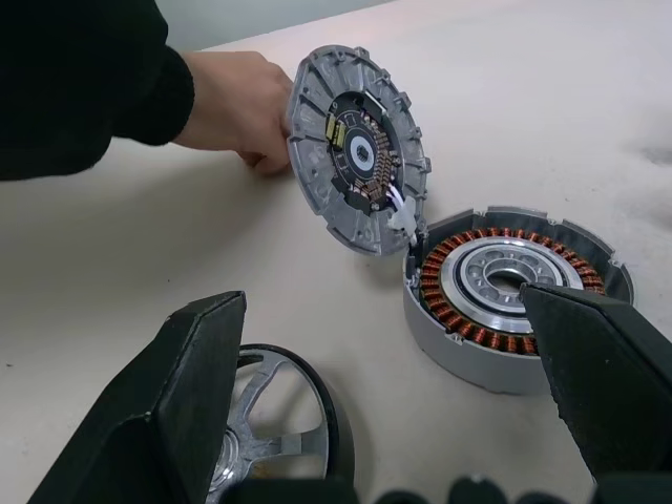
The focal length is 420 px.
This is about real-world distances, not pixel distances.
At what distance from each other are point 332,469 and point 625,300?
0.130 meters

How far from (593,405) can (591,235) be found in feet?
0.418

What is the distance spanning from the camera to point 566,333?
8.3 centimetres

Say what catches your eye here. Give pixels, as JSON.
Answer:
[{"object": "spoked rotor", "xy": [274, 433]}]

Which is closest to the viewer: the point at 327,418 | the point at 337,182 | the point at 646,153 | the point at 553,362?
the point at 553,362

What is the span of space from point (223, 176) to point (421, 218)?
0.162m

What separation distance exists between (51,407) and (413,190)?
18.4cm

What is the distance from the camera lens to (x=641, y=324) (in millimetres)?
70

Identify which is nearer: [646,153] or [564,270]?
[564,270]

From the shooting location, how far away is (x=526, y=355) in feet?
0.475

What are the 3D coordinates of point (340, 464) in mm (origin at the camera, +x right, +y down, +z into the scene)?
(1, 60, 118)

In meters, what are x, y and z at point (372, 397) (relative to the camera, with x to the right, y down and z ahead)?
(0.014, 0.056, 0.163)

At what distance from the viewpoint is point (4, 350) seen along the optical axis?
199mm

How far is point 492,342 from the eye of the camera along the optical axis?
15.0 cm

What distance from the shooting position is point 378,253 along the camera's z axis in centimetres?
16.6

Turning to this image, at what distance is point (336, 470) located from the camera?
4.47 inches

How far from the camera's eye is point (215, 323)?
0.083 metres

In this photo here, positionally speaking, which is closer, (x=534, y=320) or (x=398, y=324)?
(x=534, y=320)
